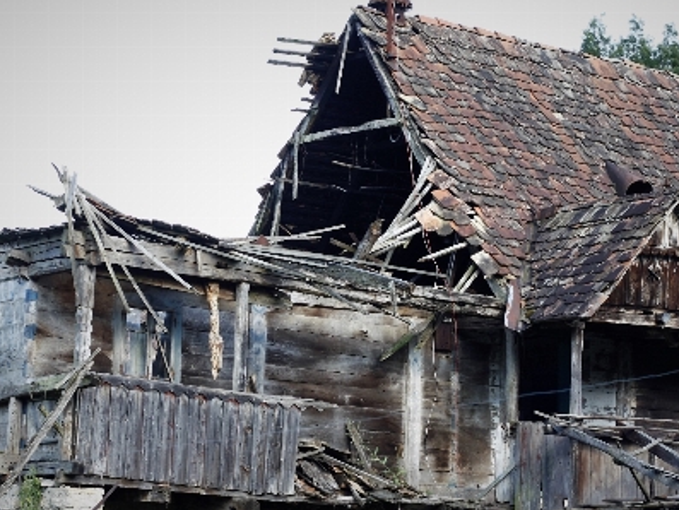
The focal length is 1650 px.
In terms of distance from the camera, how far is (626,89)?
89.1 ft

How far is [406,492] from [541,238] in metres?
4.02

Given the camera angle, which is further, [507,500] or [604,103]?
[604,103]

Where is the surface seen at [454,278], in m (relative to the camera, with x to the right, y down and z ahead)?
(1.54, 0.31, 22.13)

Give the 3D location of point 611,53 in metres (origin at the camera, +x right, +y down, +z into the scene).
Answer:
(6.31, -4.66, 38.11)

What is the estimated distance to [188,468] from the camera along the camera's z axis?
59.9ft

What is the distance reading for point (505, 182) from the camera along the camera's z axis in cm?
2285

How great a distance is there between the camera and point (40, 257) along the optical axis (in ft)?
61.3

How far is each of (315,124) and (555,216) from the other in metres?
4.57

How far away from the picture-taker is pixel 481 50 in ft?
85.5

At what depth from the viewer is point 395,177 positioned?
2542 centimetres

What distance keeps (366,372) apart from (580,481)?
3.12 m

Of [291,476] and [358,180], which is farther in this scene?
[358,180]

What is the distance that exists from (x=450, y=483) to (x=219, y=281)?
4384mm

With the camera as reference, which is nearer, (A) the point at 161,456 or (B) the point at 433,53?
(A) the point at 161,456

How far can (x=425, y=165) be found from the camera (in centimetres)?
2233

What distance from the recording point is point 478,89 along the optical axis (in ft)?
81.1

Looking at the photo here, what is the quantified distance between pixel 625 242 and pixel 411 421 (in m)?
3.59

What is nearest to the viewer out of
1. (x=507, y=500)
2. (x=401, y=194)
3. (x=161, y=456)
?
(x=161, y=456)

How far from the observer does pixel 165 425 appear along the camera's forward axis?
18161 mm

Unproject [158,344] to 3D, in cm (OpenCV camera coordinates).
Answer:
(-216, 107, 1967)

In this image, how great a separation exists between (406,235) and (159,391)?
474 cm

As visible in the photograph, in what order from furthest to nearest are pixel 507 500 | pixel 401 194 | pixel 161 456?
pixel 401 194 → pixel 507 500 → pixel 161 456
